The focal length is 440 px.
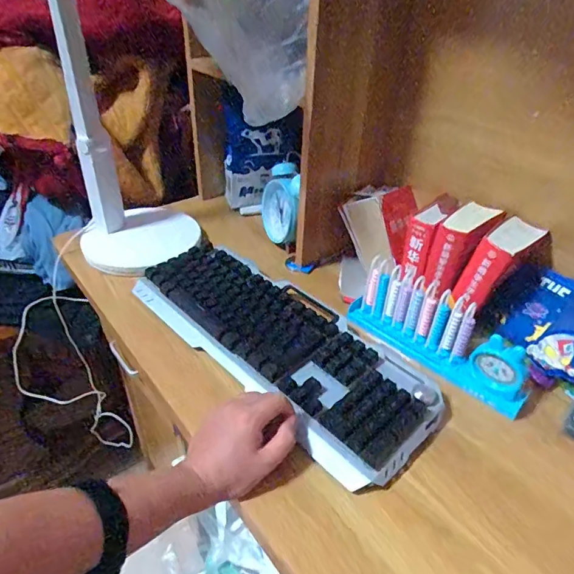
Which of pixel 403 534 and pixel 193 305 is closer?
pixel 403 534

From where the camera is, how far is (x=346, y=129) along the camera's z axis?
2.075ft

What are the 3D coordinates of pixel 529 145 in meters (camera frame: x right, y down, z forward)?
(0.316, -0.184, 0.579)

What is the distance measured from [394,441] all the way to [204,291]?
12.76 inches

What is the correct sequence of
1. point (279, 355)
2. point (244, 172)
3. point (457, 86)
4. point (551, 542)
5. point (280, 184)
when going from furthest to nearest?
point (244, 172), point (280, 184), point (457, 86), point (279, 355), point (551, 542)

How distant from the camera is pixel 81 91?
81.6 centimetres

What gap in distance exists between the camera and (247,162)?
84.2 centimetres

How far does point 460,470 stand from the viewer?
1.451ft

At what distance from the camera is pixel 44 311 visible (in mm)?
874

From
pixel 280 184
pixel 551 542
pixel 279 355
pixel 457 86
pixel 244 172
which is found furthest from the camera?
pixel 244 172

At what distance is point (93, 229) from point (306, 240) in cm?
35.8

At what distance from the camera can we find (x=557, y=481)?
437 mm

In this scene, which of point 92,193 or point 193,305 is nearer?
point 193,305

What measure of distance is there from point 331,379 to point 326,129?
1.131 ft

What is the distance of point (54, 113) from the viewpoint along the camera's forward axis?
81.9 cm

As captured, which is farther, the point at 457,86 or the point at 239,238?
the point at 239,238

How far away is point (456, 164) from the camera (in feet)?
2.12

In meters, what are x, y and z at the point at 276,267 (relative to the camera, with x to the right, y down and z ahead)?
(-0.022, -0.040, 0.908)

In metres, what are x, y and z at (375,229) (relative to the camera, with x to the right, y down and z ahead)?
(0.138, -0.090, 0.693)

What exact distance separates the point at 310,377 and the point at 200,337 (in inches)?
5.93

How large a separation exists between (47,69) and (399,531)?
2.943 ft

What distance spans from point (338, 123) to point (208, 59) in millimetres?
292

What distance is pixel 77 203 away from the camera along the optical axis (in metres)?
1.00
